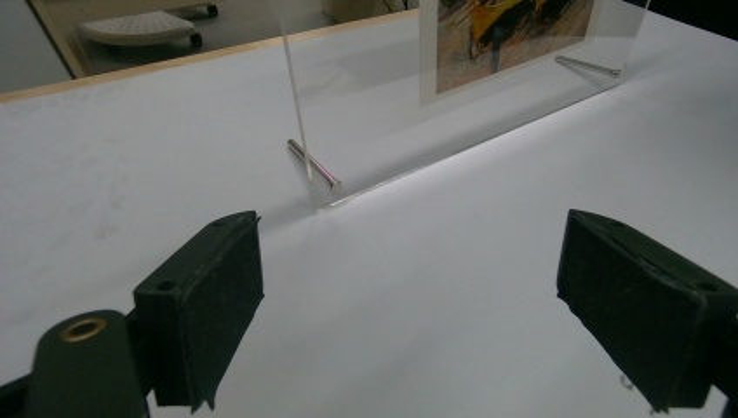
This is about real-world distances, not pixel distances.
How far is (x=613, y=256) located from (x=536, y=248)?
0.502ft

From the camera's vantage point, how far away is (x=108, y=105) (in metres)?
0.30

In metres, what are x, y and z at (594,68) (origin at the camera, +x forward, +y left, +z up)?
(0.388, -0.236, 0.145)

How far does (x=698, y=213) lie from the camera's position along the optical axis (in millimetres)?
249

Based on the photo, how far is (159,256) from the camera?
20.6cm

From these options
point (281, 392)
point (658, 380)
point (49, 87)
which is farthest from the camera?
point (49, 87)

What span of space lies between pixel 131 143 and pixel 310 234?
159 millimetres

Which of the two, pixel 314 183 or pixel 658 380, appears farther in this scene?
pixel 314 183

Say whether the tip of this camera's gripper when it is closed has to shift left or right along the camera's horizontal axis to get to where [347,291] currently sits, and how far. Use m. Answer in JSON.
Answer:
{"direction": "left", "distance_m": 0.021}

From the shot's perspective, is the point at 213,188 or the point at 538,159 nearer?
the point at 213,188

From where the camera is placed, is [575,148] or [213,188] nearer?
[213,188]

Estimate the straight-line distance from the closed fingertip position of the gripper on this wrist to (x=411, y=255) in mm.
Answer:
105

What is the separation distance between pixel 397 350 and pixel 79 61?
58.08 inches

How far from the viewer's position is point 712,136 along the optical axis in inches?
12.28

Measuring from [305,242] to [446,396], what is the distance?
0.353 ft

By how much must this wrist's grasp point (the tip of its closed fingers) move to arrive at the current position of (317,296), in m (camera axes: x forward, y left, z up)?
(0.081, 0.036, -0.039)

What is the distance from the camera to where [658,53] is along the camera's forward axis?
423 mm

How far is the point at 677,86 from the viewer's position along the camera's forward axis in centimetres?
37.0

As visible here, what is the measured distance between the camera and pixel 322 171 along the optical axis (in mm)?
258

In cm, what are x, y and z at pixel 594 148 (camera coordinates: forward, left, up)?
(29.2, -17.7, 4.6)

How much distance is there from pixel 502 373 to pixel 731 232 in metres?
0.19

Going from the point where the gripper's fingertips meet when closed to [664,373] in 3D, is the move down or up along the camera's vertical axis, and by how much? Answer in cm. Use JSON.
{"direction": "down", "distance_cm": 2.3}

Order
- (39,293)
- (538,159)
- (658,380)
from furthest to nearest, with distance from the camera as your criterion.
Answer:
(538,159) > (39,293) > (658,380)

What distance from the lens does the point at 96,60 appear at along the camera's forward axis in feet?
4.99

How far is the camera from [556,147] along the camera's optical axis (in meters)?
0.29

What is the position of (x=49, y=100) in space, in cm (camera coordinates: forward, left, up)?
(30.2, 25.7, 8.7)

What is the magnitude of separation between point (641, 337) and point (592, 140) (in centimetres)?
27.4
